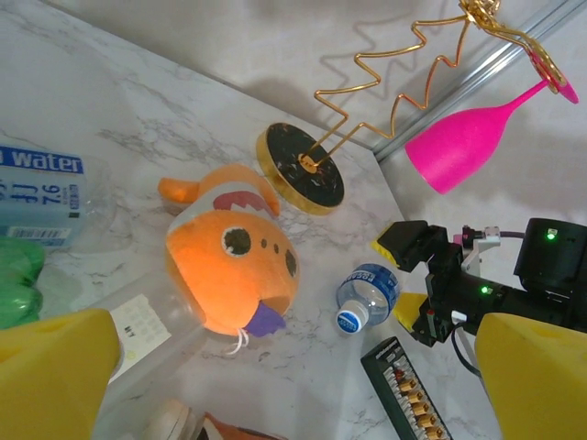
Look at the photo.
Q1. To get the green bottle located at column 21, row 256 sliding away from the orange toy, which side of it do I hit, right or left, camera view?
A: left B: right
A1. B

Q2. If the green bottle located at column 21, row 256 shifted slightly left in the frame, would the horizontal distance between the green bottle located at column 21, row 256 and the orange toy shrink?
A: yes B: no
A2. B

